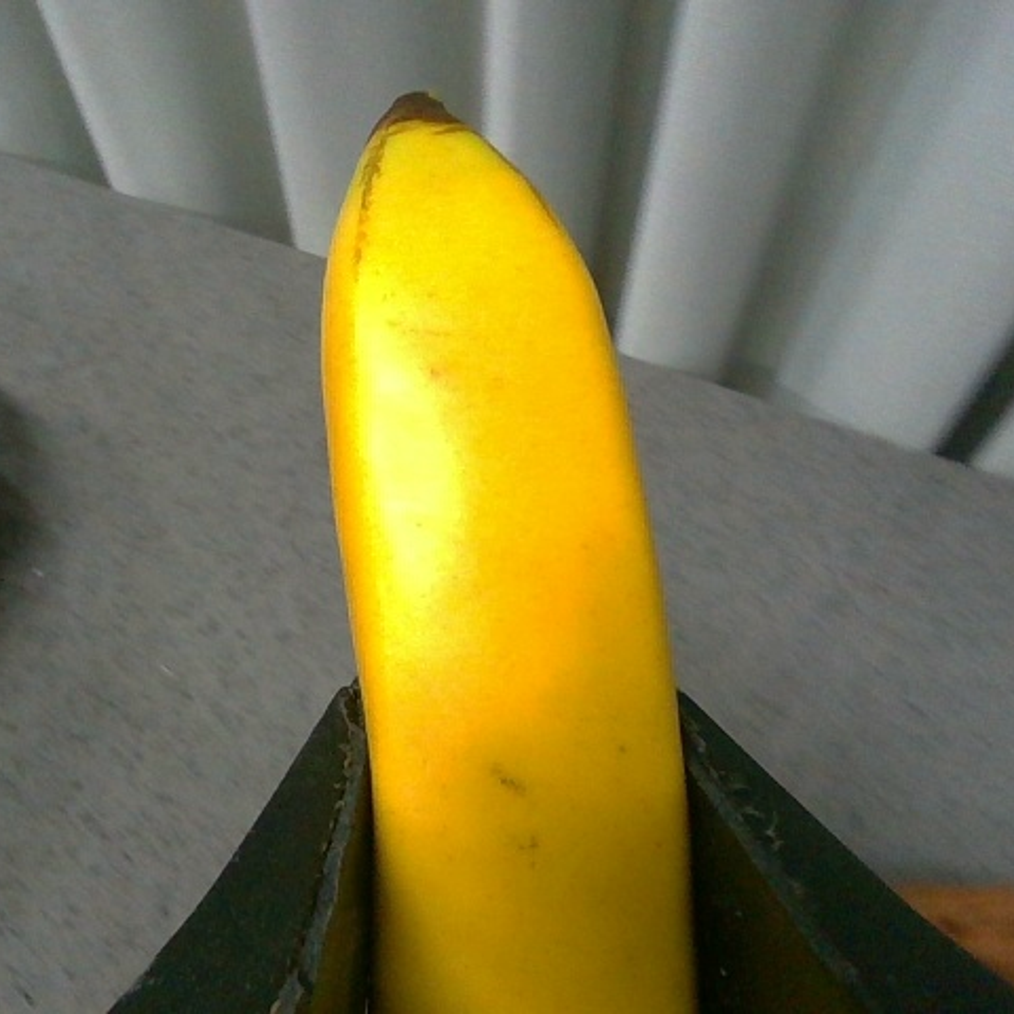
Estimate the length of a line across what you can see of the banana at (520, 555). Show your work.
Actual size ~ 2.9 cm
Edges: (346, 569), (651, 545)
Size in the image = sqrt((651 - 346)**2 + (569 - 545)**2) = 306 px
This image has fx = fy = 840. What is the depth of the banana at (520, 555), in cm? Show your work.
Depth = focal length * actual size / size in the image = 840 * 2.9 / 306 = 8.0 cm
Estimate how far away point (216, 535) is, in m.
0.367
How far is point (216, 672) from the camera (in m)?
0.330
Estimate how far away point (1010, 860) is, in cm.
26.8
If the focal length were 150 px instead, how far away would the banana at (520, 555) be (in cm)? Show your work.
Depth = focal length * actual size / size in the image = 150 * 2.9 / 306 = 1.4 cm
